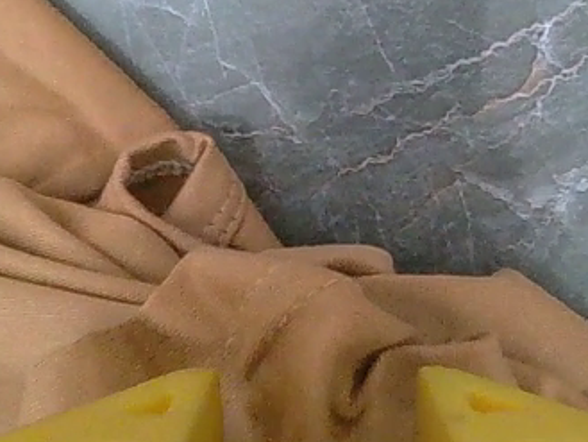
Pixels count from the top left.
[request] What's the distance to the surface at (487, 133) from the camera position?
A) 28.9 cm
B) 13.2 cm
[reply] B) 13.2 cm
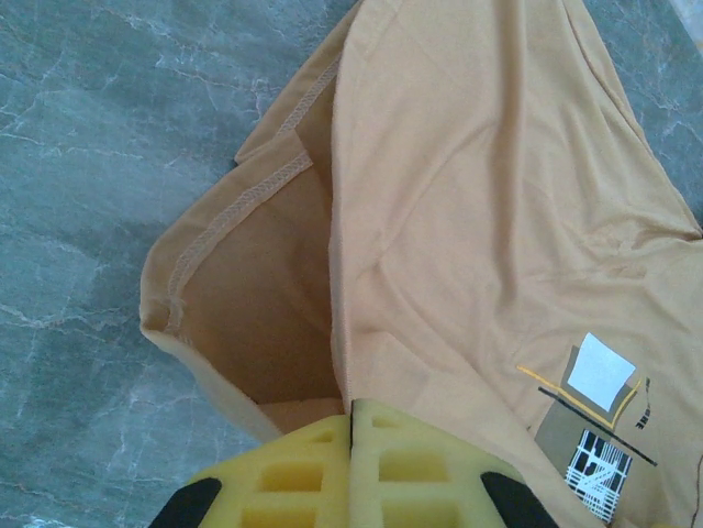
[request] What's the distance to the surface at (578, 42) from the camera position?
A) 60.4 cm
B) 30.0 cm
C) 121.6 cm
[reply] B) 30.0 cm
